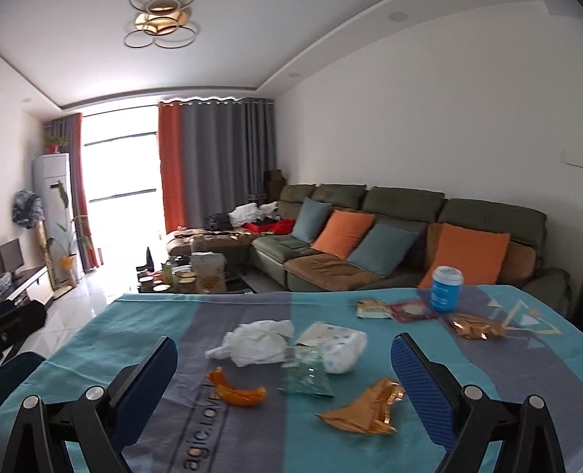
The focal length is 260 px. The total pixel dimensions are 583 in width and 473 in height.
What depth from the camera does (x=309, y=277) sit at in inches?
64.77

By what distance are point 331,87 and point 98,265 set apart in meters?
3.928

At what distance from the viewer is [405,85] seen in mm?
1805

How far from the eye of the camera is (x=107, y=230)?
334.3cm

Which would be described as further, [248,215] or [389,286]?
[248,215]

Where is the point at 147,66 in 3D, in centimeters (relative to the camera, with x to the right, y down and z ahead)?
(-155.6, -196.5, 216.5)

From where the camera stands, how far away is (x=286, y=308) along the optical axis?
45.8 cm

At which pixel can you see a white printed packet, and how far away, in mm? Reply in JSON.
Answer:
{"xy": [337, 346], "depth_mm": 286}

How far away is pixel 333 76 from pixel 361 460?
127.19 inches

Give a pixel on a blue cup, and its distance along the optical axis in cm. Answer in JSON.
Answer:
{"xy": [446, 289], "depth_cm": 41.2}

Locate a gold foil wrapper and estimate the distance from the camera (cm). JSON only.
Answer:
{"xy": [367, 408], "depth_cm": 22.2}

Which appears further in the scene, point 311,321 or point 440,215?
point 440,215

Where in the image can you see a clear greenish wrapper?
[305,374]

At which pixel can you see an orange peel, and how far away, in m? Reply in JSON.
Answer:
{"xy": [238, 391], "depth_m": 0.248}

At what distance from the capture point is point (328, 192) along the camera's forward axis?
254.4cm

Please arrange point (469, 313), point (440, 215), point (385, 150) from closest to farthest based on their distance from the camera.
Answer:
1. point (469, 313)
2. point (440, 215)
3. point (385, 150)

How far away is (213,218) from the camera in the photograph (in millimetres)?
3184

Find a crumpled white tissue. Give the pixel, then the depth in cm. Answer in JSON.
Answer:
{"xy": [257, 341], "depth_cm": 31.0}

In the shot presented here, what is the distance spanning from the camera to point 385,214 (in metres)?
1.897

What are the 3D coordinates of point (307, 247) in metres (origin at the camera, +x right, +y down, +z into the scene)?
(0.129, 0.088, 2.176)

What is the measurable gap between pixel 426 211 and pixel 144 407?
5.957ft

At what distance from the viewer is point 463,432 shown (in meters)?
0.042

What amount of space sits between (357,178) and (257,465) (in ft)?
8.373
